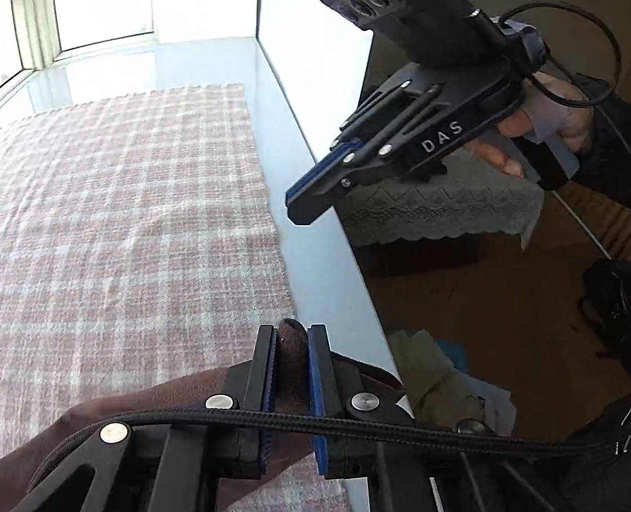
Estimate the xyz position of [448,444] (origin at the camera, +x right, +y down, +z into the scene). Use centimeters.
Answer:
(2.9, 4.0, 6.1)

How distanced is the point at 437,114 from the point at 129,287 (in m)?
0.270

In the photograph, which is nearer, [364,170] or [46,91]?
[364,170]

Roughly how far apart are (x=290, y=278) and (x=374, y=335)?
0.290 ft

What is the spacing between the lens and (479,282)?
2.929 feet

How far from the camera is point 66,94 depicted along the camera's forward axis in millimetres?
546

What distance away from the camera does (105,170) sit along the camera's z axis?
37.3 centimetres

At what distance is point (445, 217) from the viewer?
28.93 inches

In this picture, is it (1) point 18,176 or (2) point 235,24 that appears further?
(2) point 235,24

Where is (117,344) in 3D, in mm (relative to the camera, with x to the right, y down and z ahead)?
(-155, 72, 234)

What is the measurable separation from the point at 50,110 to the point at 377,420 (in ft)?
2.534

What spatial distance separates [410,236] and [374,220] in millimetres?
115

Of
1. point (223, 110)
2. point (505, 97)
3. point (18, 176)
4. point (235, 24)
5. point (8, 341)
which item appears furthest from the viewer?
point (235, 24)

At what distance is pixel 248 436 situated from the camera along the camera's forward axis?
0.227 ft

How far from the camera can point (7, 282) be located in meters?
0.245

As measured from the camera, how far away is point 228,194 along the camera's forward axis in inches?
14.37

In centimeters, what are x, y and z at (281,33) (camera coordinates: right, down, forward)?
(-6.4, -46.4, 60.7)

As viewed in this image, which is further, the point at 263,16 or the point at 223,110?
the point at 263,16

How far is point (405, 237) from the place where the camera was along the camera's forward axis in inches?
29.54

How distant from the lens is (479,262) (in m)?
0.947

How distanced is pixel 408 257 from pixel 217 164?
0.589 metres

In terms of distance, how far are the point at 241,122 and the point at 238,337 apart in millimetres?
348

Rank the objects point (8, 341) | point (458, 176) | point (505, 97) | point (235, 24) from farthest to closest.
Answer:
point (235, 24), point (458, 176), point (8, 341), point (505, 97)
